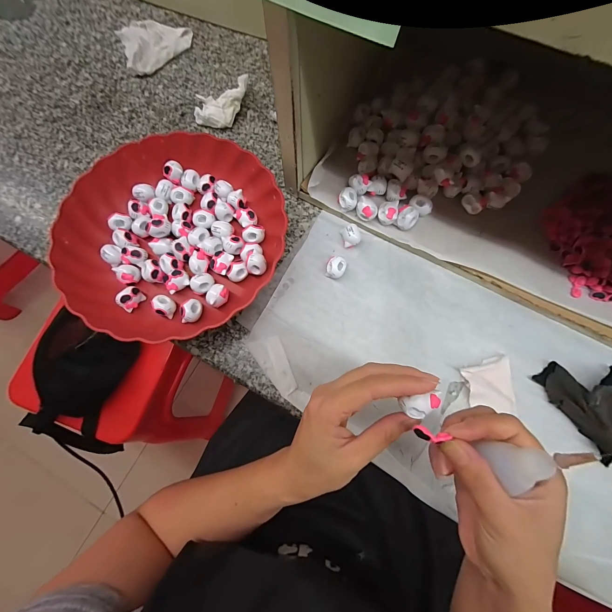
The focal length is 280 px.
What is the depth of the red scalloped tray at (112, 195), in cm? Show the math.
Endpoints: (51, 233), (286, 233)
Real span ≈ 27.5 cm
Span in pixels = 286 - 51 = 235 px
Distance from the camera = focal length · real span / span in pixels = 280 · 27.5 / 235 = 32.8 cm
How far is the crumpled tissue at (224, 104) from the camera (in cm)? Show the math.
Endpoints: (196, 123), (247, 74)
Real span ≈ 9.5 cm
Span in pixels = √((247 - 196)² + (123 - 74)²) = 71 px
Distance from the camera = focal length · real span / span in pixels = 280 · 9.5 / 71 = 37.5 cm
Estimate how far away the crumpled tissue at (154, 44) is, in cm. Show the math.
Endpoints: (115, 34), (193, 34)
Real span ≈ 11.8 cm
Span in pixels = 193 - 115 = 78 px
Distance from the camera = focal length · real span / span in pixels = 280 · 11.8 / 78 = 42.4 cm
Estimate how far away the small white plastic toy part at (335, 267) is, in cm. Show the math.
Endpoints: (336, 256), (336, 279)
Real span ≈ 2.7 cm
Span in pixels = 279 - 256 = 23 px
Distance from the camera = focal length · real span / span in pixels = 280 · 2.7 / 23 = 32.9 cm
